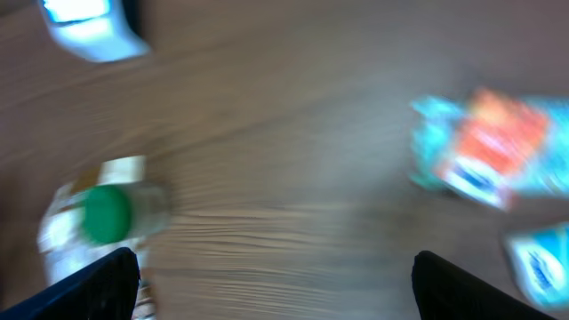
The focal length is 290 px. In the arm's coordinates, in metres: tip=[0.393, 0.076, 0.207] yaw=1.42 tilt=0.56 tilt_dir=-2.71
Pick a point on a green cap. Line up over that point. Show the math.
Green cap: at (108, 220)
Going straight down, the gripper lands at: (351, 199)
Gap right in the picture ~ -0.240 m
Gap up in the picture ~ -0.024 m
Picture right, in the arm's axes = (cos(yaw), sin(yaw)) = (cos(1.42), sin(1.42)) = (0.150, 0.989)
Picture up, in the arm's axes = (-sin(yaw), cos(yaw)) = (-0.989, 0.150)
Move = gap right * picture right + gap up * picture up = -0.240 * (0.150, 0.989) + (-0.024) * (-0.989, 0.150) = (-0.012, -0.241) m
Target = tip + move = (0.393, 0.076) + (-0.012, -0.241) = (0.381, -0.165) m
Distance to move = sqrt((-0.012)**2 + (-0.241)**2) = 0.241 m
Lined up before the move (within 0.02 m)? 0.241 >= 0.02, so no
